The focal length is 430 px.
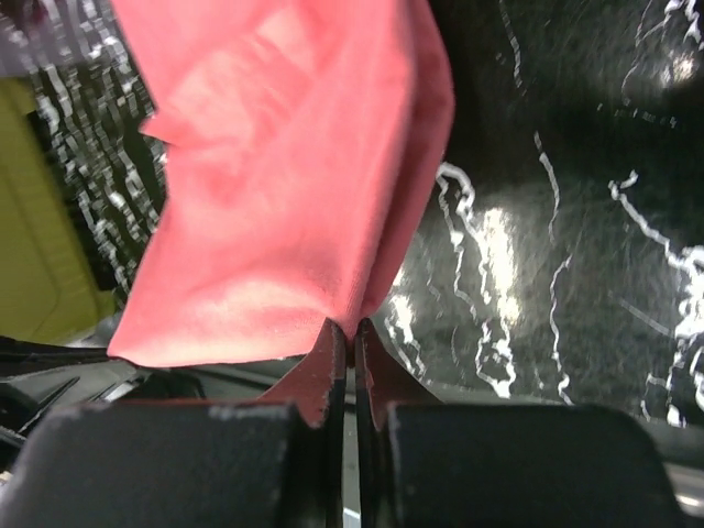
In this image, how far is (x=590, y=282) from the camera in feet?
0.675

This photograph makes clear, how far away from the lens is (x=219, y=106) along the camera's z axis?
27.9 centimetres

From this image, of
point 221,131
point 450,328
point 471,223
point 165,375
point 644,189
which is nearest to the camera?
point 644,189

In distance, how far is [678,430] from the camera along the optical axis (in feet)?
0.677

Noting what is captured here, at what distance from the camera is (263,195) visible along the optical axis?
0.248 metres

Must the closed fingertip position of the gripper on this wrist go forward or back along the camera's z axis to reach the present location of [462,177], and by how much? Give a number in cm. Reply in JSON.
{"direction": "forward", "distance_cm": 7.6}

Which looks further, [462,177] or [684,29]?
[462,177]

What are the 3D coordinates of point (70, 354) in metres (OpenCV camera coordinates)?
(-0.198, 0.060, 0.295)

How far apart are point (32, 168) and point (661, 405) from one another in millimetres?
641

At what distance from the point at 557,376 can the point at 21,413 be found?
1.112ft

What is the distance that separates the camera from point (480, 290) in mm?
244

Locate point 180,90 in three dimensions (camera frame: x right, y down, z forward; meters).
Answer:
(-0.119, -0.121, 0.291)

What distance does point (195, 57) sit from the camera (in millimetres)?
282

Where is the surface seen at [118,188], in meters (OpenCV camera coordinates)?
(-0.259, -0.087, 0.465)

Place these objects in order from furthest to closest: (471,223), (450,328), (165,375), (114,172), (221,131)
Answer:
(165,375)
(114,172)
(221,131)
(450,328)
(471,223)

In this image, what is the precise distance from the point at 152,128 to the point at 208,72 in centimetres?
8.1

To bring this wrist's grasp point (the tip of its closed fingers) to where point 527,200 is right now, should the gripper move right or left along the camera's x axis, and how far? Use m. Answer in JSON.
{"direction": "right", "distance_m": 0.085}

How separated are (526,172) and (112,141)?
0.411 m

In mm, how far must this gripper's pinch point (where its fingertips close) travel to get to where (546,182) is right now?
120

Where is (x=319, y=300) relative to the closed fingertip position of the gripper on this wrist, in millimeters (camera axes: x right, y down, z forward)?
(-11, -8, 3)

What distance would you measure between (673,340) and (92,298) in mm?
625

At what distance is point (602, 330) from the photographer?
211 millimetres

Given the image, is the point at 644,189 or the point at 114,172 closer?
the point at 644,189

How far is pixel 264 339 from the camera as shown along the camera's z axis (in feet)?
0.616

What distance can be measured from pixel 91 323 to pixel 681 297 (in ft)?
2.105

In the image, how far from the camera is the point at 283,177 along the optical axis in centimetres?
23.7

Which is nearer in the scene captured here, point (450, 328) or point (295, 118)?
point (295, 118)
